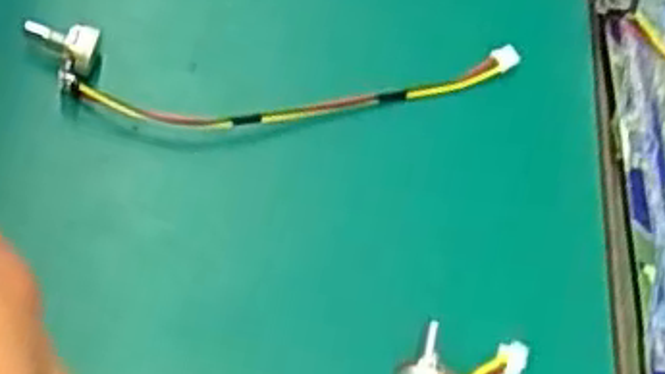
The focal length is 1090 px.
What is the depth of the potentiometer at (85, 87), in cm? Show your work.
Endpoints: (25, 41), (517, 69)
Physical span ≈ 16.1 cm
Apparent span = √((517 − 25)² + (69 − 41)²) = 493 px
Distance = focal length × physical span / apparent span = 1090 × 16.1 / 493 = 35.6 cm
